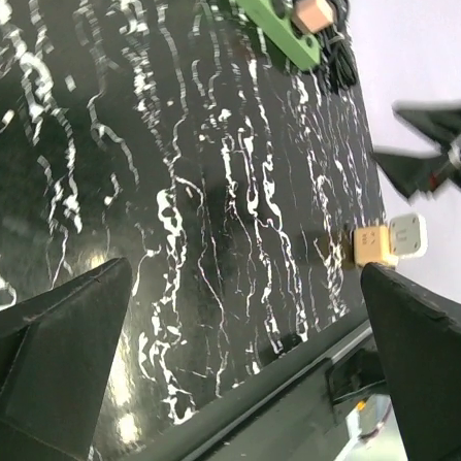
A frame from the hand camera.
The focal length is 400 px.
[request] Suppose a fan blew on the long green power strip located at 302,48 from the side that faces away from the centre of the picture. Which way would it get pushed, right or left?
1. right 2. left
[reply] 2. left
[request] Reading the scene left to right like a line of text, which comes first, the white plug located at 407,229 or the long green power strip located at 302,48?
1. the long green power strip 2. the white plug
[reply] 1. the long green power strip
[request] If this photo were cut into a left photo and a right photo, which one, right or left, would the white plug located at 407,229 mostly fit into?
1. right 2. left
[reply] 1. right
